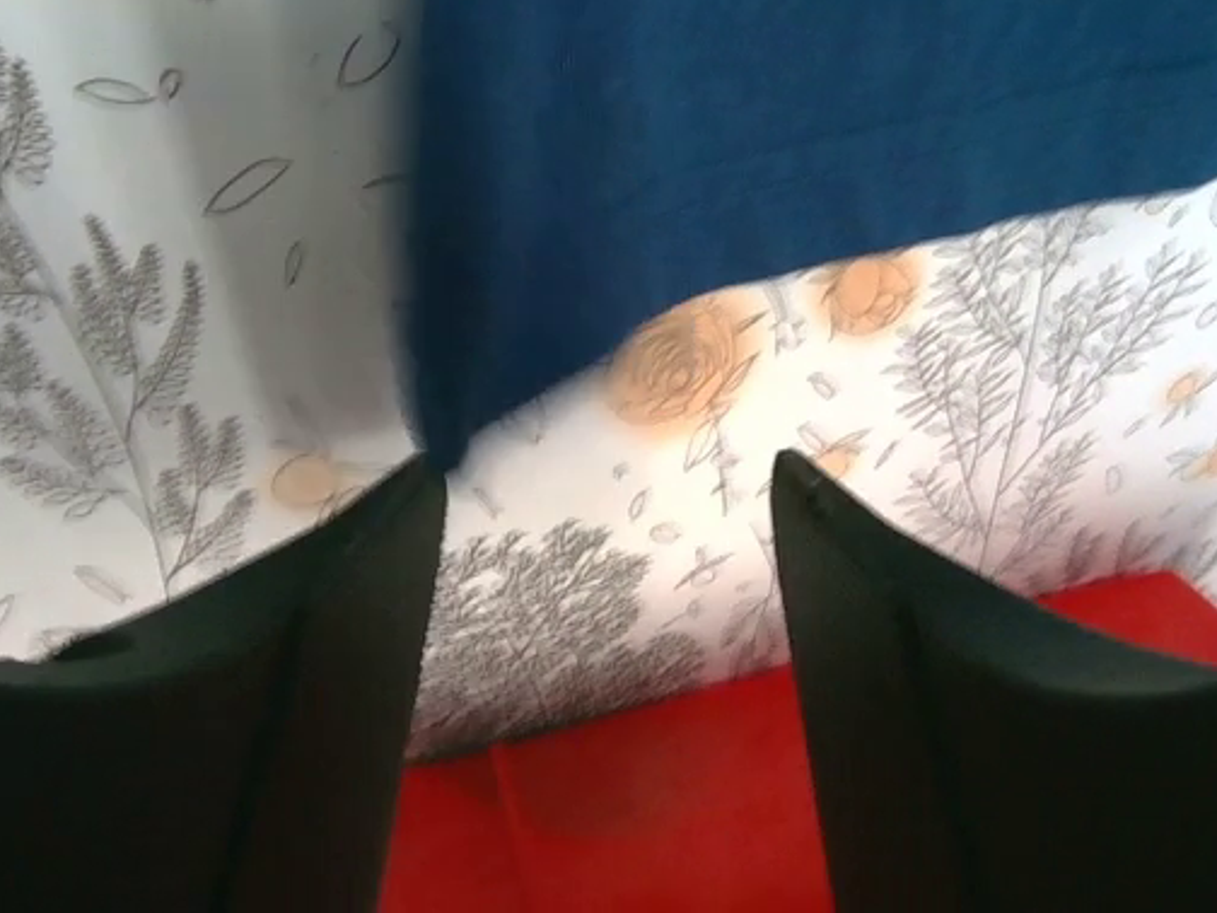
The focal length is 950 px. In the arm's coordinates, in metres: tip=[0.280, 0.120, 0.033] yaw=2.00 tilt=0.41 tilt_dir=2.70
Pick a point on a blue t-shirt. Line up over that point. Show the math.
Blue t-shirt: at (771, 13)
Where the gripper would land: (566, 383)
Offset right in the image ≈ 0.031 m
Offset up in the image ≈ 0.061 m
Image right, in the arm's axes = (cos(yaw), sin(yaw)) = (cos(2.00), sin(2.00)) = (-0.416, 0.909)
Image up, in the arm's axes = (-sin(yaw), cos(yaw)) = (-0.909, -0.416)
Move = offset right × image right + offset up × image up = 0.031 × (-0.416, 0.909) + 0.061 × (-0.909, -0.416) = (-0.068, 0.003) m
Goal = tip + move = (0.280, 0.120) + (-0.068, 0.003) = (0.212, 0.123) m
Length of the move = √((-0.068)² + 0.003²) = 0.068 m
Lined up before moving (within 0.02 m)? 0.068 ≥ 0.02, so no
